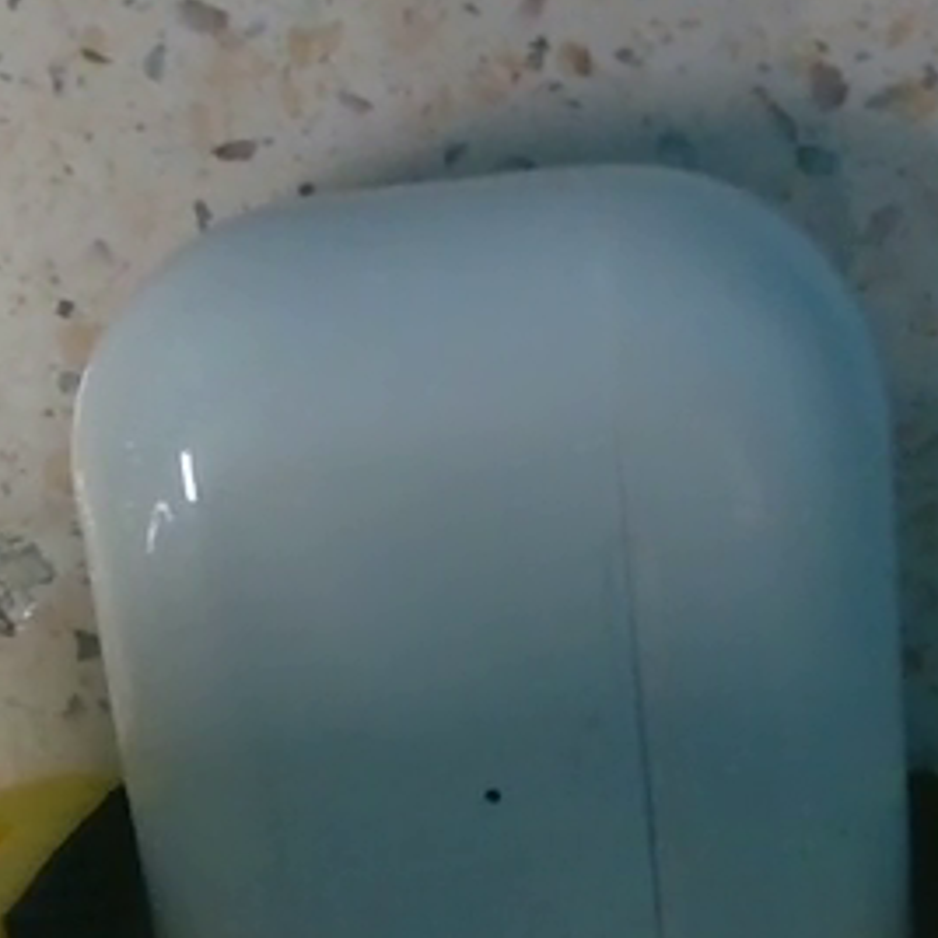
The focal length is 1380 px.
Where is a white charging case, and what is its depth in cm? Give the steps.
Pixel: (488, 516)
Endpoints: (115, 685), (895, 652)
Apparent size = √((895 - 115)² + (685 - 652)²) = 781 px
Actual size ≈ 4.2 cm
Distance = focal length × actual size / apparent size = 1380 × 4.2 / 781 = 7.4 cm
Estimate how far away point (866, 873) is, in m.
0.073
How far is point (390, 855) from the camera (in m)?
0.071
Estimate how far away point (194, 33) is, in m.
0.083
